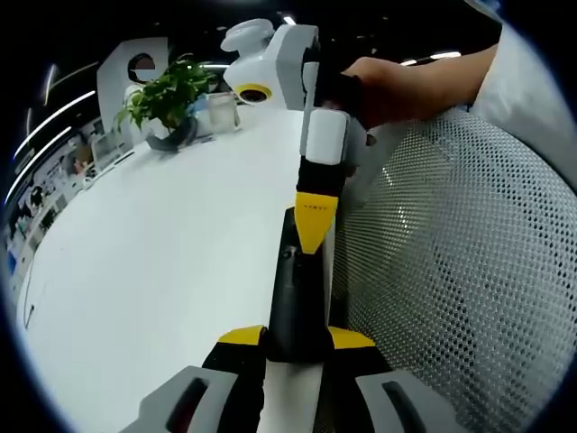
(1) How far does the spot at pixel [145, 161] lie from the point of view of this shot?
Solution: The depth is 0.434m.
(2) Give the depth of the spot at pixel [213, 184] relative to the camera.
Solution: Around 0.274m.
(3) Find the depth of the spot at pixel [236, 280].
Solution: Depth: 0.153m.
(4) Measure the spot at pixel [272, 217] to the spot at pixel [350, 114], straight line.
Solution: About 0.143m, straight-line.
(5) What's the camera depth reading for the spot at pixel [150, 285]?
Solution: 0.143m from the camera.
